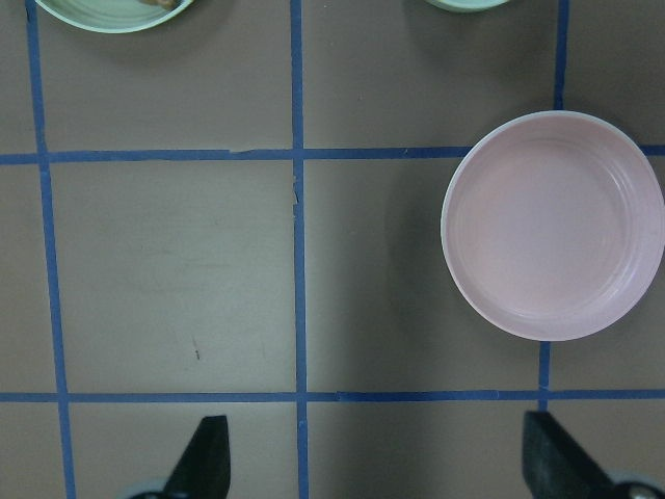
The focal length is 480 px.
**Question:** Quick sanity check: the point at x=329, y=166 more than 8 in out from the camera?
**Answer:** Yep

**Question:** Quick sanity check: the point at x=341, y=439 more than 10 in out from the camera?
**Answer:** Yep

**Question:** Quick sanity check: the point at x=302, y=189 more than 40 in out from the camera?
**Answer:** Nope

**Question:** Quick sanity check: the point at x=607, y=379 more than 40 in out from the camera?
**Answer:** Nope

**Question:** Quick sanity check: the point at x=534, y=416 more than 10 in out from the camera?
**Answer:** Nope

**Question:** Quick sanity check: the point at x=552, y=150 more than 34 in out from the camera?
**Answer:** Nope

